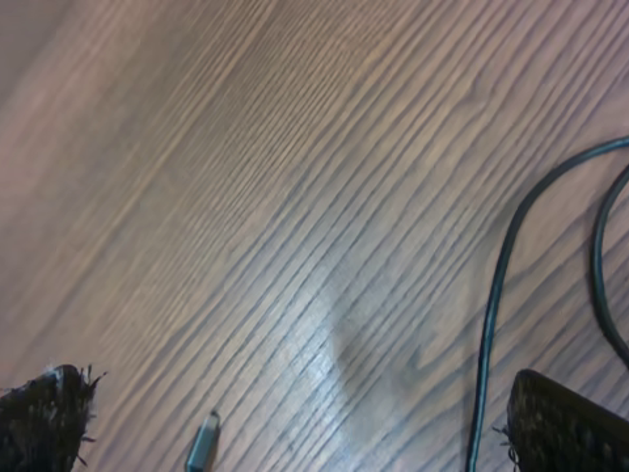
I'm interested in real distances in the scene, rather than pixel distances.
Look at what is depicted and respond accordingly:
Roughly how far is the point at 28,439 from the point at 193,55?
11.18 inches

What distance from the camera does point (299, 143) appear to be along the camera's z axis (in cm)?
26.6

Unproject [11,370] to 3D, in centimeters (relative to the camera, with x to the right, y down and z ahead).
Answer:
(-21.5, 9.5, 29.4)

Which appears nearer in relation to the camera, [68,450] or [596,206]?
[68,450]

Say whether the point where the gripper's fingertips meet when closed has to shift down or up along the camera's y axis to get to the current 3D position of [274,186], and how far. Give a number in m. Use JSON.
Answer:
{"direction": "up", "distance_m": 0.065}

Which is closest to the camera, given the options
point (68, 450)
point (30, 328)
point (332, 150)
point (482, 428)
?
point (68, 450)

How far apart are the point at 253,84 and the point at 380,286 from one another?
0.517 feet

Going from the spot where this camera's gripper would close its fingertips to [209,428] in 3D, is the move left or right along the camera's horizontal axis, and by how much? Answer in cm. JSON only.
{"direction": "left", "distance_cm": 5.9}

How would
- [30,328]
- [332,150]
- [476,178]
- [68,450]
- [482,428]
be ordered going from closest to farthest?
[68,450]
[482,428]
[476,178]
[332,150]
[30,328]

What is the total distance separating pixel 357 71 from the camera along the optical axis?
0.867ft

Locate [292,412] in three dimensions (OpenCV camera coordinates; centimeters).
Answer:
(-1.2, 9.8, 23.7)

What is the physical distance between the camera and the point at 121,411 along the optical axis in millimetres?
265

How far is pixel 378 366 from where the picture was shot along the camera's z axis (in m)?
0.230

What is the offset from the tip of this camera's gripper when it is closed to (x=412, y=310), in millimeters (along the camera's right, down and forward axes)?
(55, 6, 136)

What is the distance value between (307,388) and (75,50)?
0.315m

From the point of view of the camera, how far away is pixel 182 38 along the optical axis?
30.6 cm

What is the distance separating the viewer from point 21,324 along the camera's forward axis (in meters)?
0.298

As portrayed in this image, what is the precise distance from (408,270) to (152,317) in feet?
0.535

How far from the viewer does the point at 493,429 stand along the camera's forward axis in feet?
0.690

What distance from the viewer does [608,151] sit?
8.61 inches

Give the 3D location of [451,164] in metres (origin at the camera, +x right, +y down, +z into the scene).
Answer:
(0.076, -0.040, 0.239)

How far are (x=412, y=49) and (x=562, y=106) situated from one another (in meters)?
0.091

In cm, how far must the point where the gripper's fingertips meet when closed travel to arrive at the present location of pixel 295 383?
15.3

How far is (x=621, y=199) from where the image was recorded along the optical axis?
0.213 metres

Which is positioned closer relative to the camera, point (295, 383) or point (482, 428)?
point (482, 428)

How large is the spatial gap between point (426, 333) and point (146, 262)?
0.599 feet

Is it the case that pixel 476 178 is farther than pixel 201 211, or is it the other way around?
pixel 201 211
